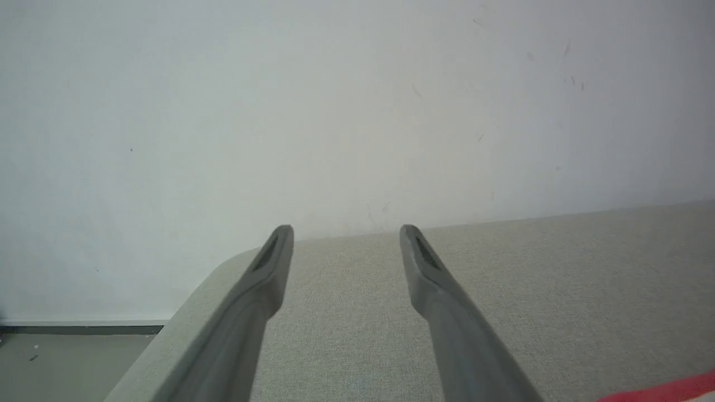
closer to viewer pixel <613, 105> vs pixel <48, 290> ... pixel <613, 105>
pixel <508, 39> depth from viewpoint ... 45.4 cm
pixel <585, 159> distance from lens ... 51.7 cm
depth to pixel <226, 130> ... 55.8 cm
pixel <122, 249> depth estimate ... 71.1 cm
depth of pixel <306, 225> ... 62.9 cm
